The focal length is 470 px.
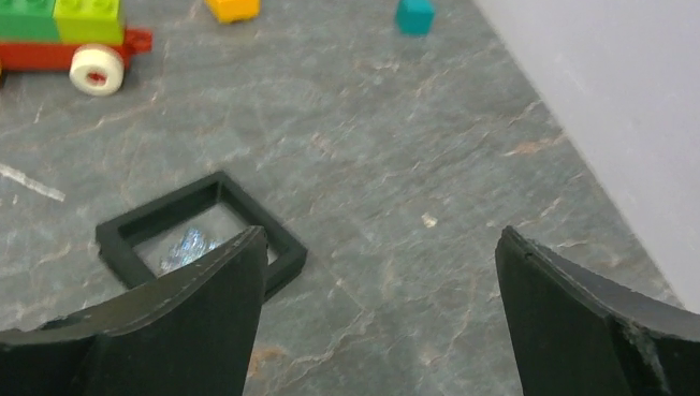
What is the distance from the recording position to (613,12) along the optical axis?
0.341 m

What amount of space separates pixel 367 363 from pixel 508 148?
19.5 centimetres

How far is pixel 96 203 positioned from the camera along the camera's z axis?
0.831ft

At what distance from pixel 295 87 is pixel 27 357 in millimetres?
299

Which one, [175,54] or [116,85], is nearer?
[116,85]

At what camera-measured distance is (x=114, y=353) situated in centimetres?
6.9

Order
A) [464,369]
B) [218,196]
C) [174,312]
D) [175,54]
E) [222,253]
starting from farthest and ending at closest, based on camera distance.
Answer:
[175,54], [218,196], [464,369], [222,253], [174,312]

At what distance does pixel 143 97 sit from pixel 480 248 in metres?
0.233

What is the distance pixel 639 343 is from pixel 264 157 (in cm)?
25.1

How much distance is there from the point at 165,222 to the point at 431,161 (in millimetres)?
169

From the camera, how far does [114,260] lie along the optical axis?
0.720 ft

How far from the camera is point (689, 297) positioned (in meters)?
0.299

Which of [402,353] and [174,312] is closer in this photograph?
[174,312]

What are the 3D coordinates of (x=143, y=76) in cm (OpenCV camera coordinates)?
(-13.6, -8.1, 31.5)

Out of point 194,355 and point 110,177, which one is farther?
point 110,177

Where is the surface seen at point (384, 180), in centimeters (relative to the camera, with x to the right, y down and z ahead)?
(2.3, -1.1, 29.7)

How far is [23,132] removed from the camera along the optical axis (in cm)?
27.2

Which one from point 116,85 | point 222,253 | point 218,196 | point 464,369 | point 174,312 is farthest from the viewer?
point 116,85

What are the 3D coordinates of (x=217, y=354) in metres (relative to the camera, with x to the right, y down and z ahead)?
(-0.030, 0.035, 0.108)

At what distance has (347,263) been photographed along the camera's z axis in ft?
0.842

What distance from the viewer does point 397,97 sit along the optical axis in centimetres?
35.1

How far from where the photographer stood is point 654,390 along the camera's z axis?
60 mm
